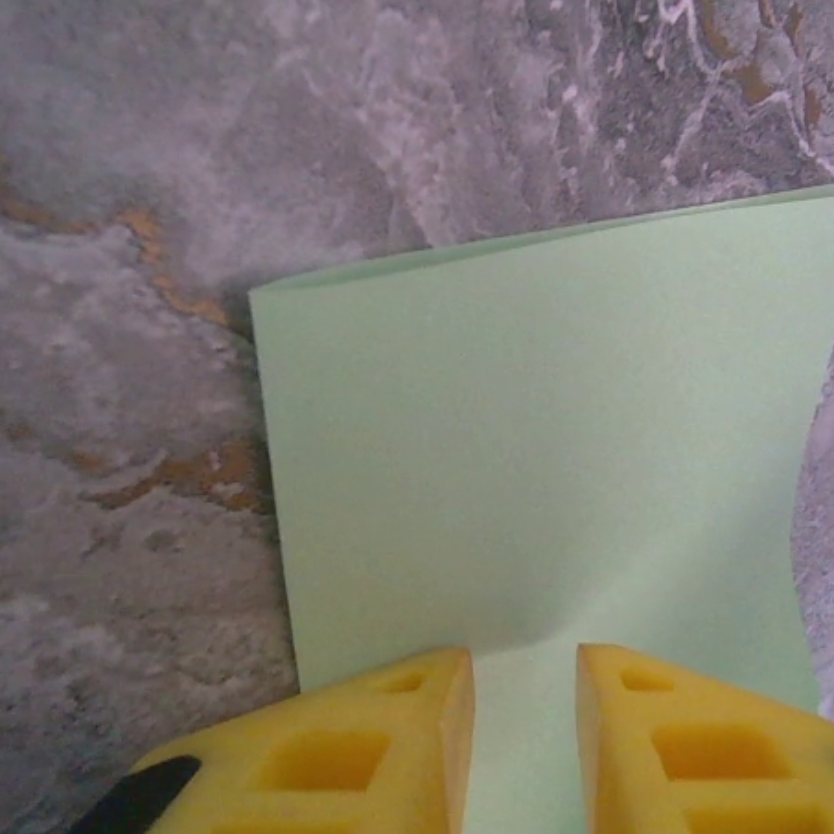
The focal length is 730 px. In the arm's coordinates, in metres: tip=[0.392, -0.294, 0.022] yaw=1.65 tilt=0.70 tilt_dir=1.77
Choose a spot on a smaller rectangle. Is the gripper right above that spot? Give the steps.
Smaller rectangle: at (553, 468)
Spot straight below the gripper: (501, 673)
Gap right in the picture ≈ 0.007 m
Gap up in the picture ≈ 0.028 m
Picture right, in the arm's axes = (cos(yaw), sin(yaw)) = (cos(1.65), sin(1.65)) = (-0.079, 0.997)
Picture up, in the arm's axes = (-sin(yaw), cos(yaw)) = (-0.997, -0.079)
Move = gap right × picture right + gap up × picture up = 0.007 × (-0.079, 0.997) + 0.028 × (-0.997, -0.079) = (-0.028, 0.005) m
Target = tip + move = (0.392, -0.294) + (-0.028, 0.005) = (0.364, -0.289) m
Length of the move = √((-0.028)² + 0.005²) = 0.028 m
Lined up (within 0.02 m)? 0.028 ≥ 0.02, so no
